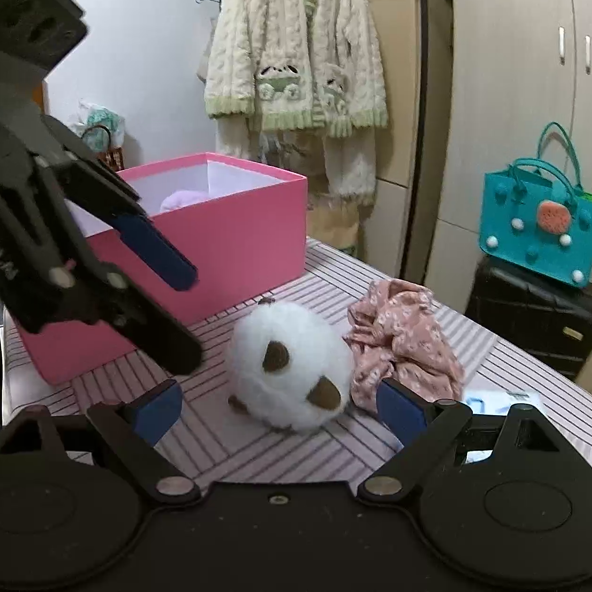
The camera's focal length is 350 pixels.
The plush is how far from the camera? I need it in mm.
183
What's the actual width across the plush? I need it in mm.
77
